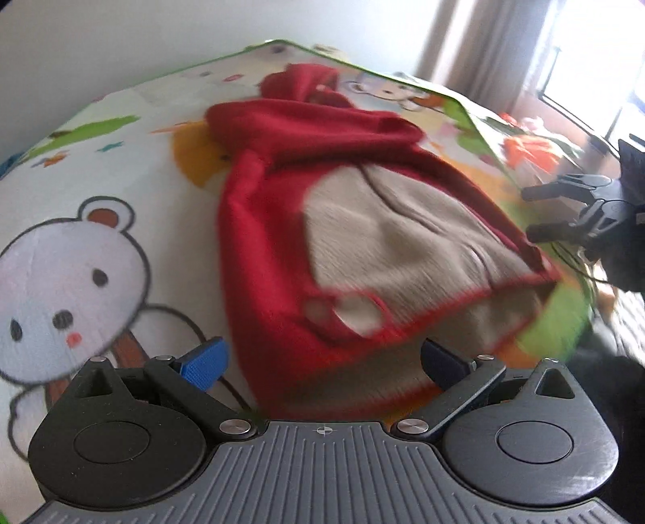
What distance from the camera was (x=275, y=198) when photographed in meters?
0.254

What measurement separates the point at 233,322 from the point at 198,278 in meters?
0.050

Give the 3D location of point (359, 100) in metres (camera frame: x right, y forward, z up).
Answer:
(0.082, 0.609, 0.376)

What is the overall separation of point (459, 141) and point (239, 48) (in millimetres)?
858

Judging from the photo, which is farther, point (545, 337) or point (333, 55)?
point (333, 55)

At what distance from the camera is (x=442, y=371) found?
4.21 inches

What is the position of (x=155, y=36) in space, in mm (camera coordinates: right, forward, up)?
(-535, 634, 731)

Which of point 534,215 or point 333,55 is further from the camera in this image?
point 333,55

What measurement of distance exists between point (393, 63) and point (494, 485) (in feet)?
6.023

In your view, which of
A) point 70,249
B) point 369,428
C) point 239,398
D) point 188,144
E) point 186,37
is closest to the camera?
point 369,428

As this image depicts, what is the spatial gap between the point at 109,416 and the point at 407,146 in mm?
371

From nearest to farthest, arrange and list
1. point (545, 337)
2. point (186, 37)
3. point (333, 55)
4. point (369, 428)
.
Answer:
point (369, 428)
point (545, 337)
point (186, 37)
point (333, 55)

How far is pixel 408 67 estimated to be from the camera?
1.492 meters

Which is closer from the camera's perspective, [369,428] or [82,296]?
[369,428]

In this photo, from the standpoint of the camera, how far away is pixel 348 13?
99.5cm

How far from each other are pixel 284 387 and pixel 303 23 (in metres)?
1.313

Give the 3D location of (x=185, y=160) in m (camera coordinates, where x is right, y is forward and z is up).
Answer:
(-0.156, 0.300, 0.119)

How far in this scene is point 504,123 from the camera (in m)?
1.058

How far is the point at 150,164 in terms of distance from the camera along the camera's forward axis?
0.931 feet

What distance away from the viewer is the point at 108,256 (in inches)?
7.67

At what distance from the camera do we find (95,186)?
24.3 centimetres

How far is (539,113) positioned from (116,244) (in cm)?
263.6

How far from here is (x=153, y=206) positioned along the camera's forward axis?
24.1 centimetres
